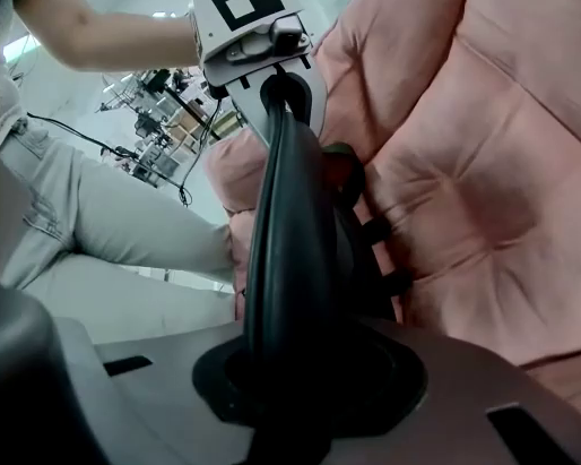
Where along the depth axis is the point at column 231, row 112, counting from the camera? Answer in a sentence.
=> The point at column 231, row 112 is at a depth of 7.4 feet.
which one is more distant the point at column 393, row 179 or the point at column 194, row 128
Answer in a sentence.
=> Of the point at column 393, row 179 and the point at column 194, row 128, the one farther from the camera is the point at column 194, row 128.
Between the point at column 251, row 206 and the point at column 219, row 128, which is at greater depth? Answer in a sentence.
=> Looking at the point at column 251, row 206 and the point at column 219, row 128, the one further back is the point at column 219, row 128.
